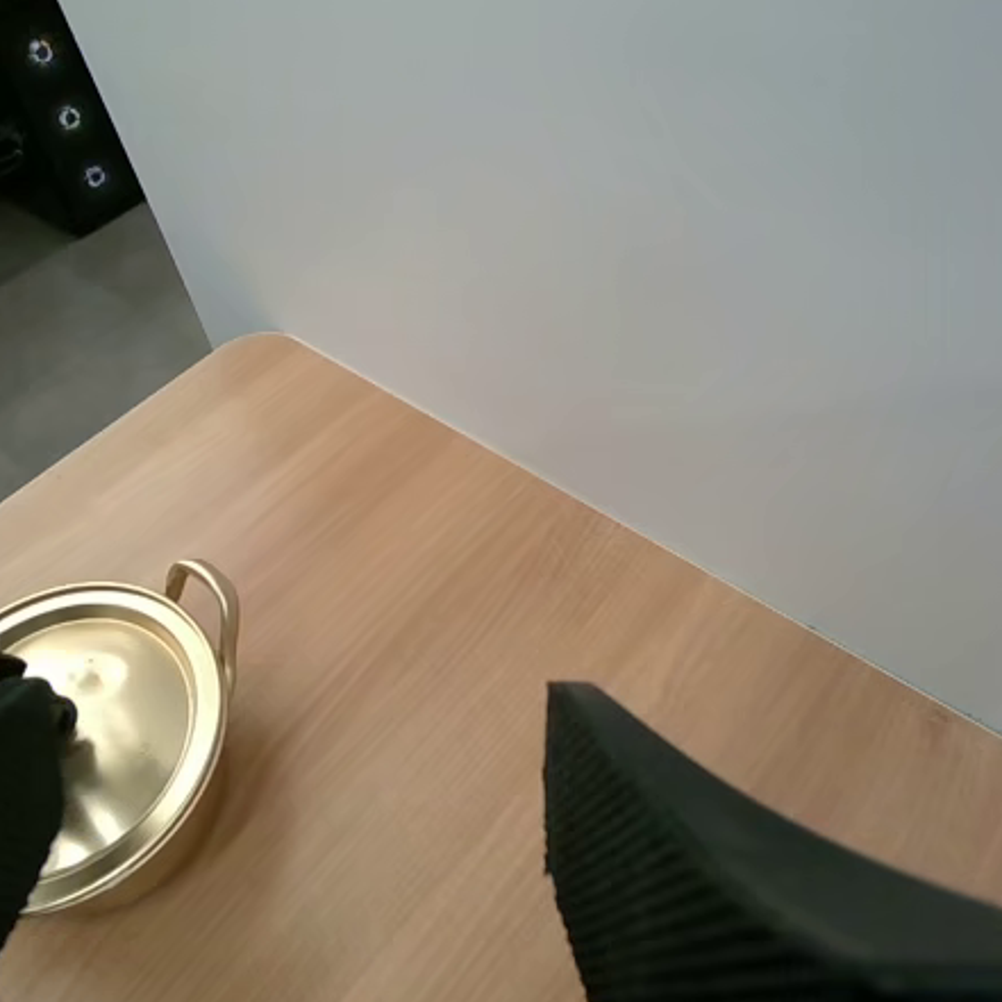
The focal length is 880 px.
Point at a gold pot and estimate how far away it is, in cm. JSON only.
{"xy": [123, 650], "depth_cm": 45.2}
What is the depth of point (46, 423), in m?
1.913
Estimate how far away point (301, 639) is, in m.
0.529
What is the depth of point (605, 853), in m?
0.092
